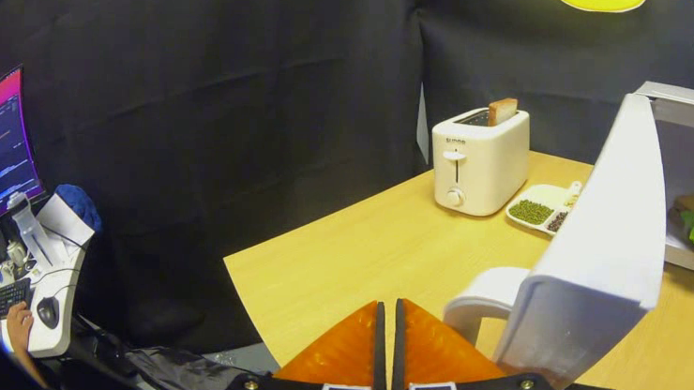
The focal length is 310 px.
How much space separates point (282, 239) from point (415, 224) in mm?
229

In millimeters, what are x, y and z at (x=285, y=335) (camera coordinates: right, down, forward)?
(-74, 180, 308)

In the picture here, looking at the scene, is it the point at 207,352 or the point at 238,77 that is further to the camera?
the point at 207,352

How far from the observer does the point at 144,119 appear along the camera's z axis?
23.39 inches

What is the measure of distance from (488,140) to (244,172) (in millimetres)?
595

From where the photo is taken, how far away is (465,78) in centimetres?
81.5

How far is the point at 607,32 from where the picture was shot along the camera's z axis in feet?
1.333

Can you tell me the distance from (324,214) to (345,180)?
129 millimetres

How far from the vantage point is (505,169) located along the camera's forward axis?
1.456 feet

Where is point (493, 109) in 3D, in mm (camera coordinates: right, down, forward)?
(233, -159, 436)

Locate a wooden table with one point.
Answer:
(347, 266)

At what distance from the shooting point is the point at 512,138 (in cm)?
43.7

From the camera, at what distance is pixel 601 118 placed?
525 mm

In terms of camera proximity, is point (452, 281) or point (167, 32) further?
point (167, 32)

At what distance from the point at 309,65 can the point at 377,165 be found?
396mm

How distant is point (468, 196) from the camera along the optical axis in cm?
45.8

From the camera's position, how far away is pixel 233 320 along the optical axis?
0.919m

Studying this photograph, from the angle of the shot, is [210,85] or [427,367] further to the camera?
[210,85]
